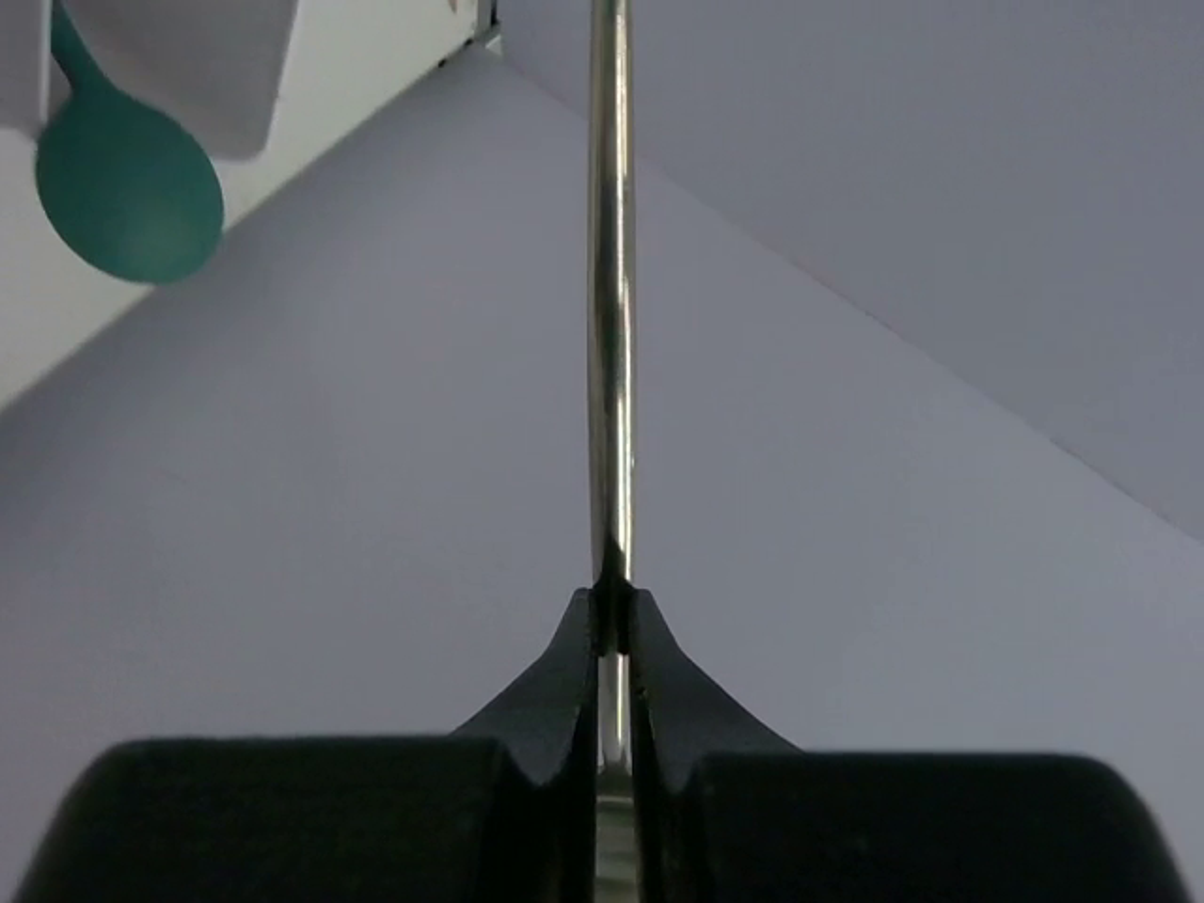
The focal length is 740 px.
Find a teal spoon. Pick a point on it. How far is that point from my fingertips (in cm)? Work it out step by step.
Where the fingertips would meet: at (610, 552), depth: about 14.9 cm
Teal spoon: at (123, 179), depth: about 17.3 cm
Ahead = object depth - fingertip depth = 17.3 - 14.9 = 2.4 cm
Right of the fingertips: about -11.6 cm
Down from the fingertips: about -8.5 cm
Total distance = sqrt(ahead^2 + right^2 + down^2) = sqrt(2.4^2 + (-11.6)^2 + (-8.5)^2) = 14.6 cm
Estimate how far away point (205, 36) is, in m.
0.19
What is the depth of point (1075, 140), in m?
0.38
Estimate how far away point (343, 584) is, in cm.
41.3
